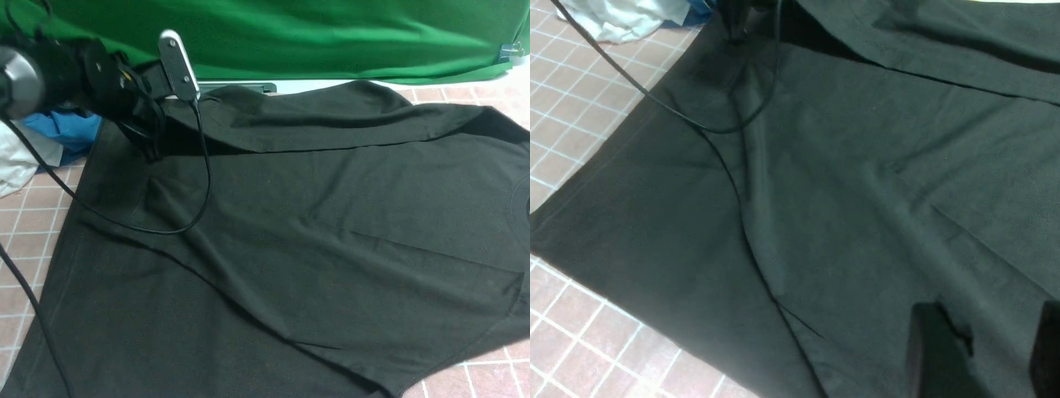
> Does the spot at 870,52 sit beyond the 10 inches mark from the camera? Answer yes or no.
yes
> distance camera the spot at 586,151
22.9 inches
> Where along the depth axis is the spot at 813,227, counting from the camera?
18.7 inches
> Camera distance of the spot at 639,219?
20.4 inches
> depth of the spot at 630,207
20.7 inches
> Tell me the distance from the viewpoint to the spot at 968,88.
21.0 inches
